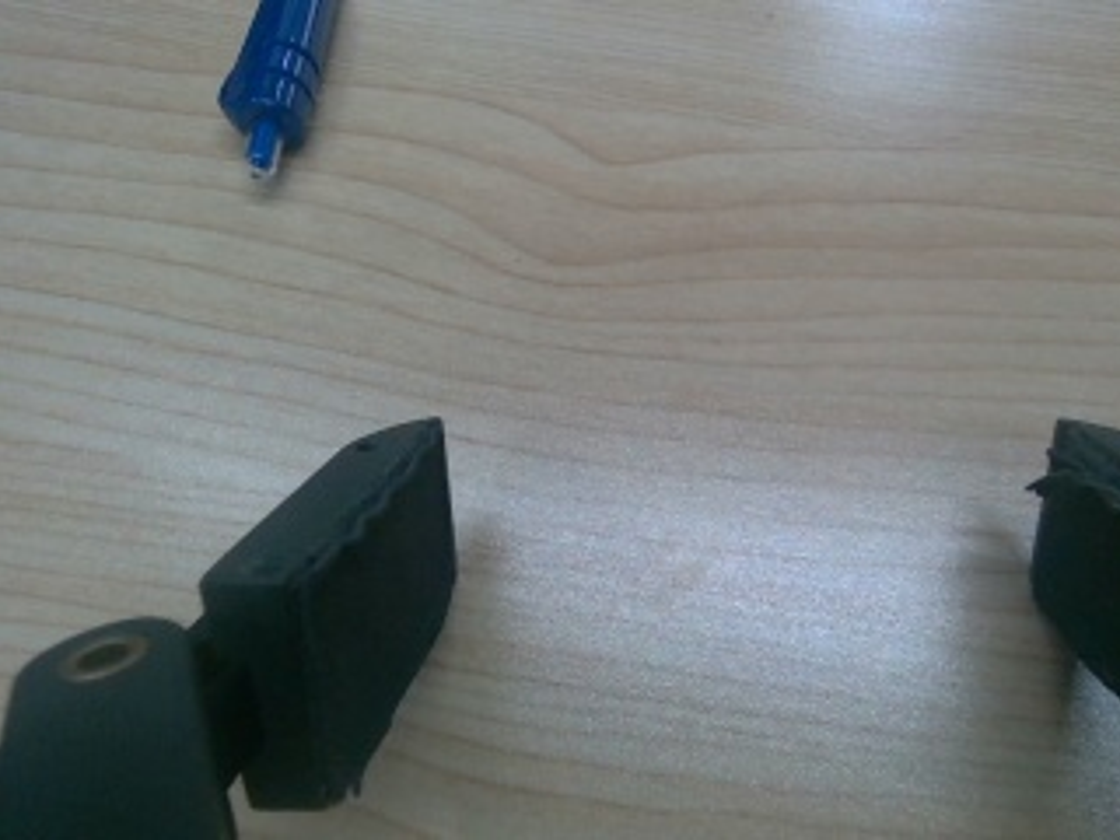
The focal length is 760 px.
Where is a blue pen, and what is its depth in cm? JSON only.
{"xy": [267, 92], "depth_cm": 13.6}
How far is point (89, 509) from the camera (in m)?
0.107
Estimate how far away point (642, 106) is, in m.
0.147
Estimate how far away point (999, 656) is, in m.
0.098
